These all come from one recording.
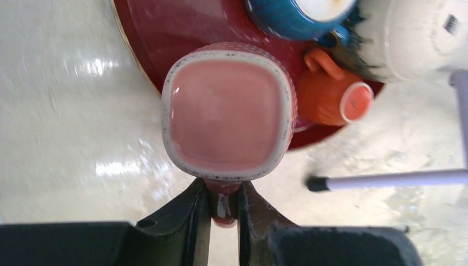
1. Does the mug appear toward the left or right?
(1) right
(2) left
(1)
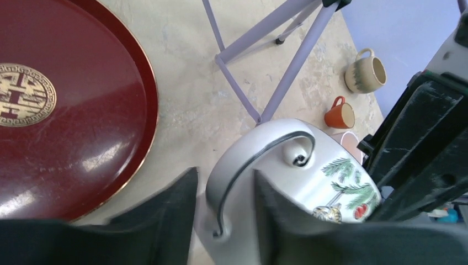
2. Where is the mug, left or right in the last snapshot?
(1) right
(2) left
(1)
